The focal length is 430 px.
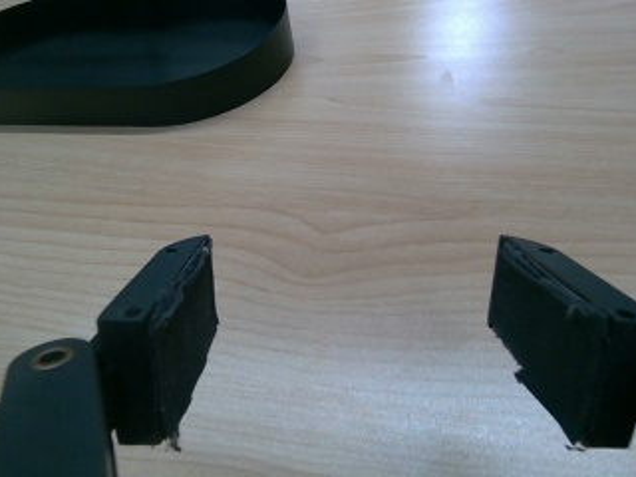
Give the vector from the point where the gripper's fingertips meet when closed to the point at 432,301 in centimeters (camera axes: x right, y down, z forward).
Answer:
(3.7, 1.8, 5.8)

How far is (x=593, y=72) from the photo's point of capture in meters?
0.252

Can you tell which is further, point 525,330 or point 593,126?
point 593,126

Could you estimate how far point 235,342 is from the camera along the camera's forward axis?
0.170m

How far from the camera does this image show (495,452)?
13.4cm

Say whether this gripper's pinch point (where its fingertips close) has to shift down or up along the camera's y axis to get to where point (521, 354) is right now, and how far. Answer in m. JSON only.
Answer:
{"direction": "down", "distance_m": 0.017}

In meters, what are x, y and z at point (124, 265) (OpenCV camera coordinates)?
(-0.092, 0.013, 0.205)

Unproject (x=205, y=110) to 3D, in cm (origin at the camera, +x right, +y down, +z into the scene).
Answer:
(-7.1, -8.1, 27.2)

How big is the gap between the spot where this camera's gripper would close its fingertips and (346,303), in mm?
66

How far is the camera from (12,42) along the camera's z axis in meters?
0.392

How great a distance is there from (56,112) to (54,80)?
7.9cm

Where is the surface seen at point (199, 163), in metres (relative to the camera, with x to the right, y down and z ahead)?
(-0.068, -0.043, 0.247)

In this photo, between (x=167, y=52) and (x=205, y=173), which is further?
(x=167, y=52)

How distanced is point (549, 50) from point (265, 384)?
10.44 inches

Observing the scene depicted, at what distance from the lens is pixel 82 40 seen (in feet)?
1.271

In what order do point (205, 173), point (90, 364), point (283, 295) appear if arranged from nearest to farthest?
point (90, 364) → point (283, 295) → point (205, 173)

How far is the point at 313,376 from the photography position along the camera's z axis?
157mm

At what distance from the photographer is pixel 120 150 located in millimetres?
268

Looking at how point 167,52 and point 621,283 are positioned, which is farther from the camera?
point 167,52

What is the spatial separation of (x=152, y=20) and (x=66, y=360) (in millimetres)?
395

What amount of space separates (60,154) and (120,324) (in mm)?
259

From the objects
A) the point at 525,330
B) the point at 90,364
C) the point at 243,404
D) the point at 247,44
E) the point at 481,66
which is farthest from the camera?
the point at 247,44

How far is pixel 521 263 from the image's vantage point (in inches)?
3.48

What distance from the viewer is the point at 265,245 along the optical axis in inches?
7.93

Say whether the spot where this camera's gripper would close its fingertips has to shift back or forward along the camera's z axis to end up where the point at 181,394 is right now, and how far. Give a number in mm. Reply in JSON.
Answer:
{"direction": "back", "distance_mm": 36}

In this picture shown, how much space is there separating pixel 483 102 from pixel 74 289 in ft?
0.779

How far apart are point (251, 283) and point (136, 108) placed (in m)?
0.156
